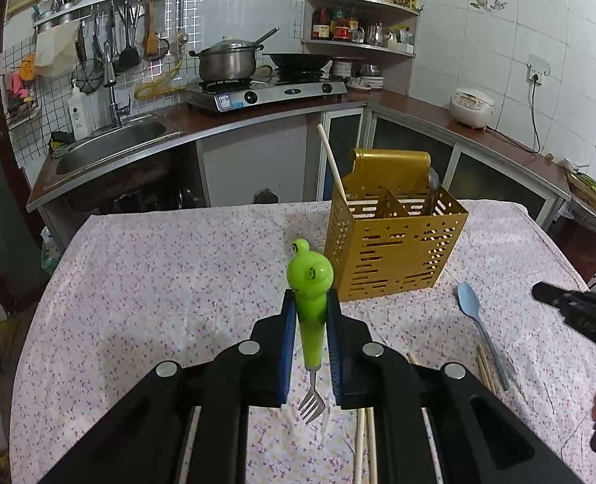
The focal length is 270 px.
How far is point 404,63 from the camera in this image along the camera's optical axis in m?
1.438

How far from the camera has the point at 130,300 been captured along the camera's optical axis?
30.4 centimetres

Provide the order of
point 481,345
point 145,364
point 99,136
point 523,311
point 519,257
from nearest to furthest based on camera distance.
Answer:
point 145,364
point 481,345
point 523,311
point 519,257
point 99,136

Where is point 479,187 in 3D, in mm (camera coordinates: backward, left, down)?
(-1015, -840, -246)

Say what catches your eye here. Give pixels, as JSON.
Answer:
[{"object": "white bottle", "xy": [79, 112]}]

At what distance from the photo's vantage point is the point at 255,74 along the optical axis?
1249 millimetres

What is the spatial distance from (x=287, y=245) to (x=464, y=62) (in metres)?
1.681

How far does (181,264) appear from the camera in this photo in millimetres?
361

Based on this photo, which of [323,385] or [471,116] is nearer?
[323,385]

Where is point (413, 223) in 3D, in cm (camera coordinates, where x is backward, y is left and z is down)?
(-26.1, -12.1, -1.9)

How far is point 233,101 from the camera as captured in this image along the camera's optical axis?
0.864m

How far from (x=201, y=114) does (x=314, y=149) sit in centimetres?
56.8

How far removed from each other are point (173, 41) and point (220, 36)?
276 millimetres

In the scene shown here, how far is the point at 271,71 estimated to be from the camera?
129.0 centimetres

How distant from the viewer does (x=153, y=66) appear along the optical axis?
93.5cm

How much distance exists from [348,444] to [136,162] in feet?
3.060

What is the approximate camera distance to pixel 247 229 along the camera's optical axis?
42.3 cm

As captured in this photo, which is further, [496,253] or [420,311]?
[496,253]
